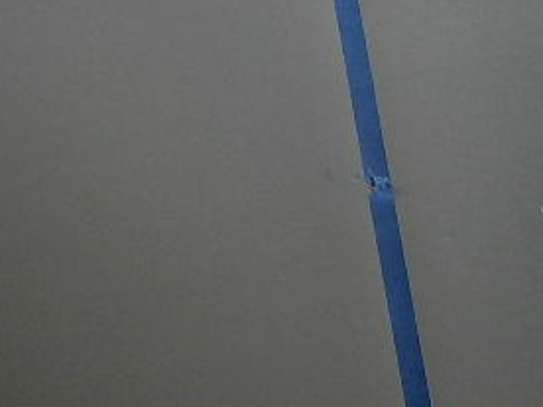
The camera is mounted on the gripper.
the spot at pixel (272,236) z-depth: 0.369 m
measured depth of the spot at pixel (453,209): 0.365 m
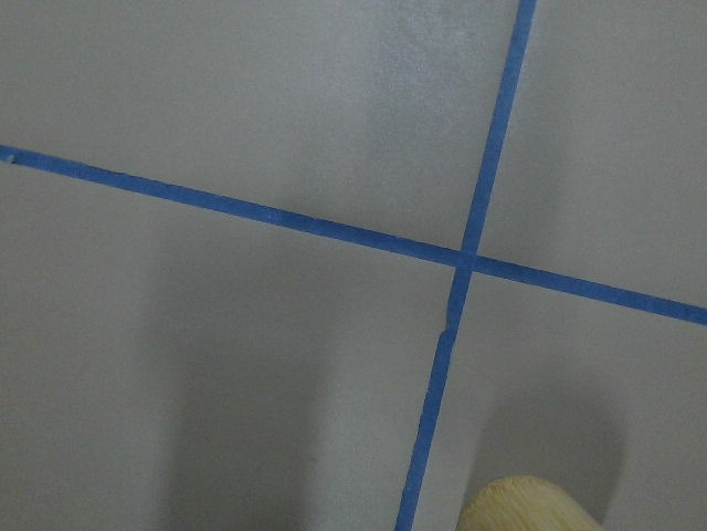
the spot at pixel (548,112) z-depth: 0.308 m
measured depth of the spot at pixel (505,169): 0.309 m
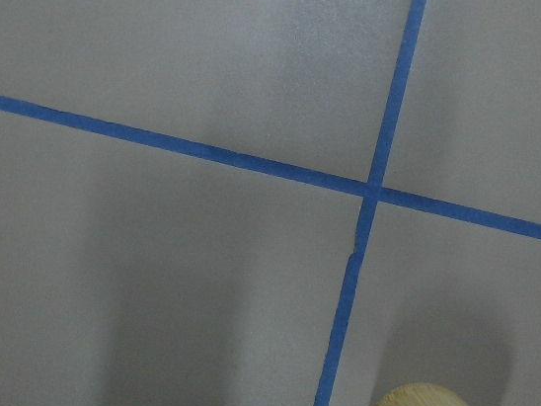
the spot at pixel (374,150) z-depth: 0.311 m
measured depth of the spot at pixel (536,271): 0.310 m
